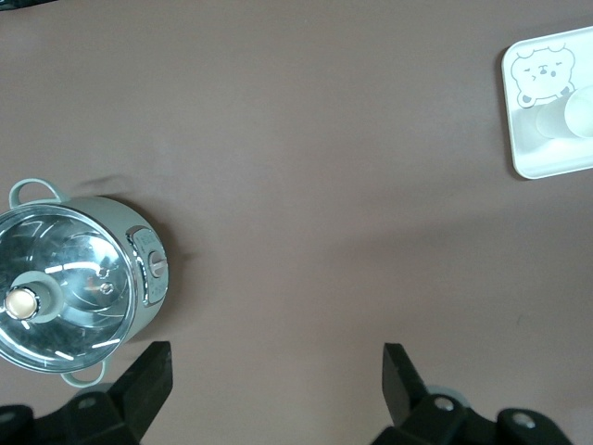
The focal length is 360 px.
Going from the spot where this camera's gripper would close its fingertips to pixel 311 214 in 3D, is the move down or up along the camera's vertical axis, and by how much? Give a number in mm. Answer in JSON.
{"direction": "up", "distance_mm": 82}

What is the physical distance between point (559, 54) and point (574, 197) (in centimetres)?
23.6

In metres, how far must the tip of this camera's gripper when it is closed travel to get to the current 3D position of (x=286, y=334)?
0.492

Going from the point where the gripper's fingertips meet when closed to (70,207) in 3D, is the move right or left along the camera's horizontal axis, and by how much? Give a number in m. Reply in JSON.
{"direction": "left", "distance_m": 0.301}

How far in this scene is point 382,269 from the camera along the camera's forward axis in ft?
2.044

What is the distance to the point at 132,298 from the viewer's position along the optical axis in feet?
1.630

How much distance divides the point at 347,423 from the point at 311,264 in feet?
1.008

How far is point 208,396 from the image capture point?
2.147ft

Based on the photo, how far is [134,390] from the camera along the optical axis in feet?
0.388

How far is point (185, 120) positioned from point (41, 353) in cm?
41.5

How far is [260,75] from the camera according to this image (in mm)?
584

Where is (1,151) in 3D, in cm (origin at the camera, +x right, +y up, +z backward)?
(-50.3, 12.7, -60.1)

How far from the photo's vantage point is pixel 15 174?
606 mm

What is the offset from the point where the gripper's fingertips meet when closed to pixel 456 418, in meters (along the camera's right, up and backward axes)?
(0.054, 0.009, 0.066)

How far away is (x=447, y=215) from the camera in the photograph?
61.1 centimetres

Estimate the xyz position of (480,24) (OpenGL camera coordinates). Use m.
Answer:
(0.291, 0.325, -0.573)

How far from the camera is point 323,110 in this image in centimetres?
59.1

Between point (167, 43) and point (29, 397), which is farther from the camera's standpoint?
point (29, 397)

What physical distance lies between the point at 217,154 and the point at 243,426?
0.497m

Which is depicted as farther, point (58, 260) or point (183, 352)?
point (183, 352)

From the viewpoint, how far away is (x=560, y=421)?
2.153 feet

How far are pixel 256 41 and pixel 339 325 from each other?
1.639 feet

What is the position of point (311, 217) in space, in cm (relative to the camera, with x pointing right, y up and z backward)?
(2.1, 1.6, -61.3)

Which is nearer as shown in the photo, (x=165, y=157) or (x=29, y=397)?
(x=165, y=157)

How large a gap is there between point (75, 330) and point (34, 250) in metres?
0.136
